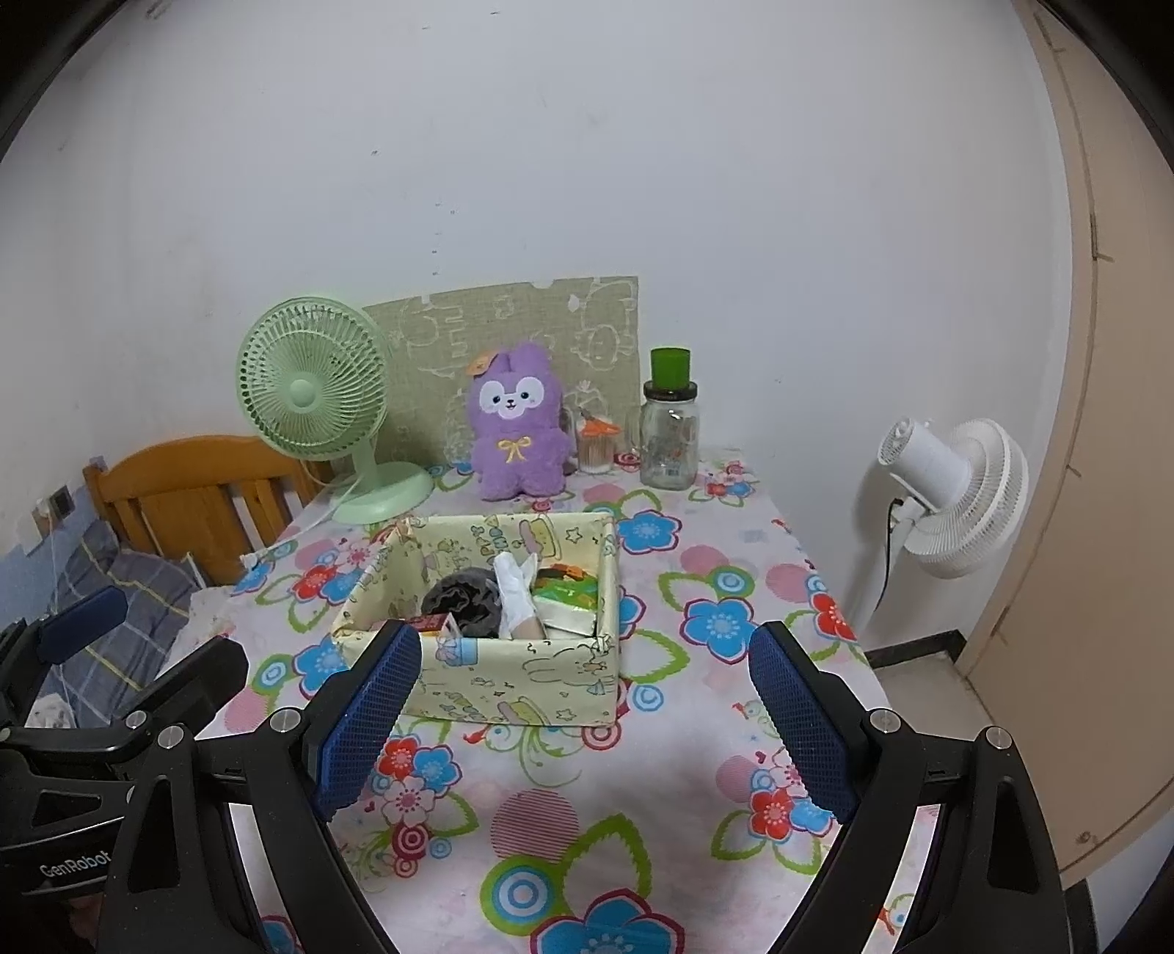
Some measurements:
(1) If the wrist camera were aimed at the green desk fan at x=312, y=362, which way should it pan to aim at the purple plush toy at x=519, y=448, left or right?
Solution: Right
(2) Does nudging the green desk fan at x=312, y=362 on its left side, as the camera sees it, move it closer or farther, relative to the purple plush toy at x=519, y=448?
Solution: Closer
